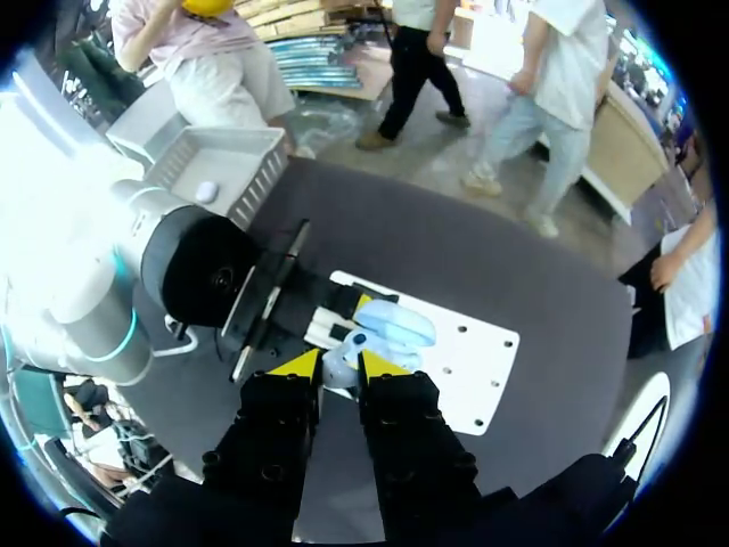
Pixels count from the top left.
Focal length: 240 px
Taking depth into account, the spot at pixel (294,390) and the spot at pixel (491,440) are 35 centimetres apart.
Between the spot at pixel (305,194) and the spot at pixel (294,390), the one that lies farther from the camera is the spot at pixel (305,194).
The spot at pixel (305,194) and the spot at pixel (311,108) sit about 155 centimetres from each other.
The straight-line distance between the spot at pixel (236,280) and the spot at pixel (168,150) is 54 centimetres.
